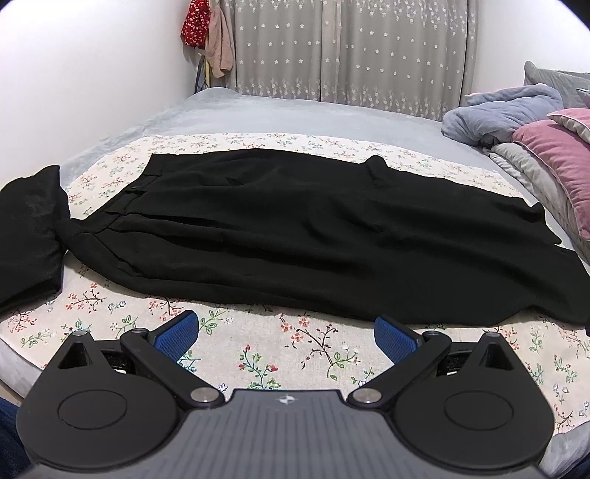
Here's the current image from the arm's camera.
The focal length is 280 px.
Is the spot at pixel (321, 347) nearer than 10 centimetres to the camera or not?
No.

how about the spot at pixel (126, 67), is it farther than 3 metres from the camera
No.

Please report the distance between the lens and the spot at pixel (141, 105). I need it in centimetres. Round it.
Approx. 163 centimetres.

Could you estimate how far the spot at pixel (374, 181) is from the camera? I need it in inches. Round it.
Approx. 18 inches.

